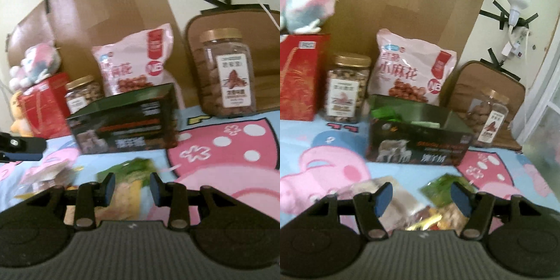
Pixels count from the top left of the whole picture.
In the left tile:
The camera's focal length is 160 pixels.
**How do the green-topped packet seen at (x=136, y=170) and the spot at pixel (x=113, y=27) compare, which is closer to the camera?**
green-topped packet seen at (x=136, y=170)

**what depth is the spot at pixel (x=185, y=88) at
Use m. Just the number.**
0.409

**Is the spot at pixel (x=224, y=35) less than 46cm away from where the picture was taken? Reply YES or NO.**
YES

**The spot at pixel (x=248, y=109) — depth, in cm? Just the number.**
24.5

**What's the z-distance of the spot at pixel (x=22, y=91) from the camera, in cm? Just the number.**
44.1

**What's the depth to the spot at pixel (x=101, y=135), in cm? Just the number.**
27.3

